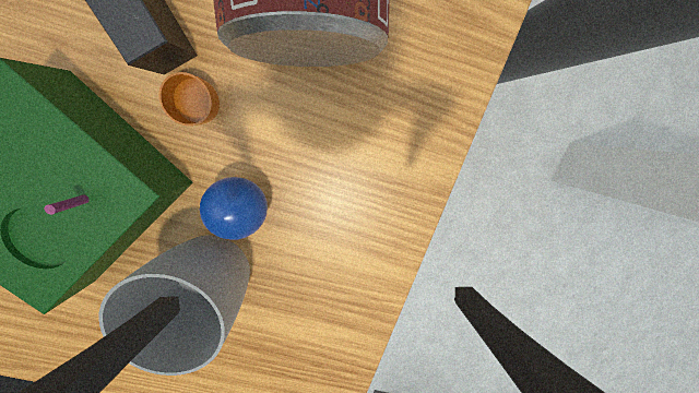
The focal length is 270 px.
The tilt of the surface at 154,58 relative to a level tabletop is 90 degrees.
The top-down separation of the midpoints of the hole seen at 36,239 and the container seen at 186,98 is 12.3 cm.
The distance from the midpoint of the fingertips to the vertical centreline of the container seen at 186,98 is 11.9 cm.
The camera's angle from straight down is 16 degrees.
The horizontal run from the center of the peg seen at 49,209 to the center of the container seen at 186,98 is 8.0 cm.
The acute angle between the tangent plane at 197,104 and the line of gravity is 90 degrees.
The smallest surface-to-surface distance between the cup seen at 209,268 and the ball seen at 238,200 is 1.2 cm.
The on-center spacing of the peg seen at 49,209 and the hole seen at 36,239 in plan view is 4.4 cm.
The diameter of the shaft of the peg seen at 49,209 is 0.5 cm.
